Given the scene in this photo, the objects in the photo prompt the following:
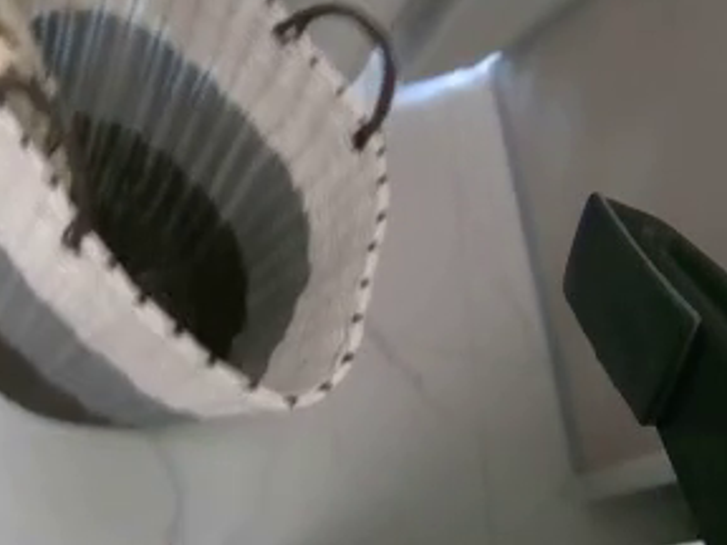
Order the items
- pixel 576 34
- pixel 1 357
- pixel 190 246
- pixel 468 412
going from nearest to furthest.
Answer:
1. pixel 1 357
2. pixel 190 246
3. pixel 468 412
4. pixel 576 34

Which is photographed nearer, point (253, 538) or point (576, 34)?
point (253, 538)

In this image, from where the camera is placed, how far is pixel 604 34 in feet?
4.659

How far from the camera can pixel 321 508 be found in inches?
42.32

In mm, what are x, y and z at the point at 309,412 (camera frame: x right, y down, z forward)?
(-77, 189, 1116)

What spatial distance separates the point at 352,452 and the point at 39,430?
1.377ft

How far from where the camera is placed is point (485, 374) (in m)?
1.292

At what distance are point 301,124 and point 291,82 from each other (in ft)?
0.149

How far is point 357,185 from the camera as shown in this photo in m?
0.768

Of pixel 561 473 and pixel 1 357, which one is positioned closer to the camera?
pixel 1 357

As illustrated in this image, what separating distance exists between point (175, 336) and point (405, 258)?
29.67 inches

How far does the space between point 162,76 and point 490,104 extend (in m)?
0.772

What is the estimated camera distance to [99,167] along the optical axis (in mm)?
998

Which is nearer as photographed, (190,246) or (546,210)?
(190,246)

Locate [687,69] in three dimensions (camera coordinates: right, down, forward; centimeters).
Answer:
(46.1, -29.7, 127.4)

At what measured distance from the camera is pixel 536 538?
3.999 feet

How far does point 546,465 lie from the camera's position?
1.277 m

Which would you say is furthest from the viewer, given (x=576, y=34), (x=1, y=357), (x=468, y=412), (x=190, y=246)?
(x=576, y=34)

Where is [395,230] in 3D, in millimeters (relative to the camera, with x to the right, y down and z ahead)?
(44, -67, 1324)

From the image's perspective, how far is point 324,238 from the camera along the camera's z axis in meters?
0.820

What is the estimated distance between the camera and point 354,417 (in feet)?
3.773

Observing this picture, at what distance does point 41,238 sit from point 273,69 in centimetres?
31.5

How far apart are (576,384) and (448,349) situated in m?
0.206
